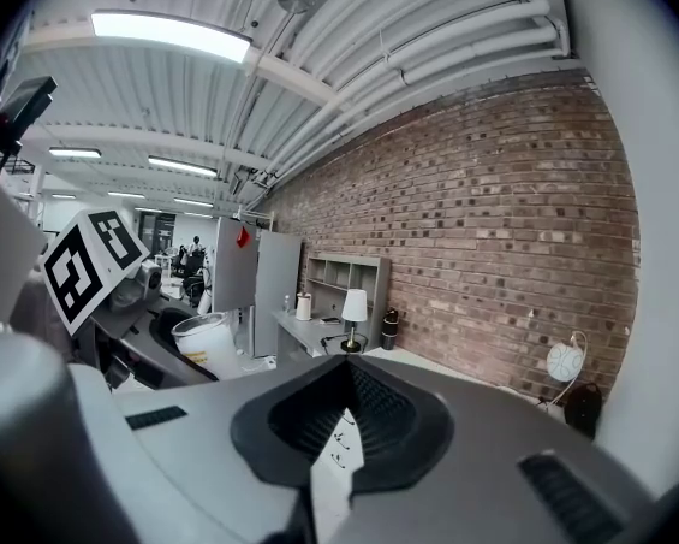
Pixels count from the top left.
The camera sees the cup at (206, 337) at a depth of 128 millimetres.
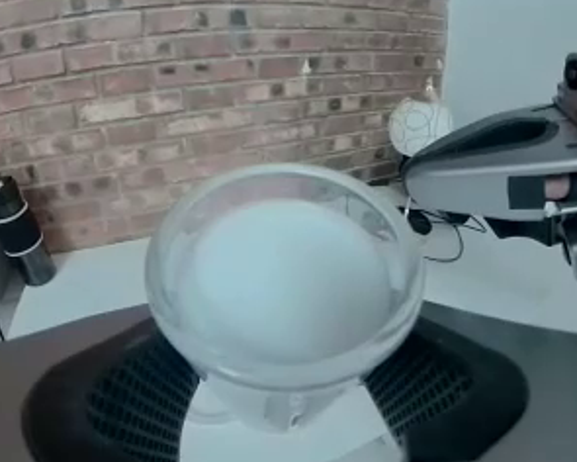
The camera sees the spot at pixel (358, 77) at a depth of 723 millimetres.
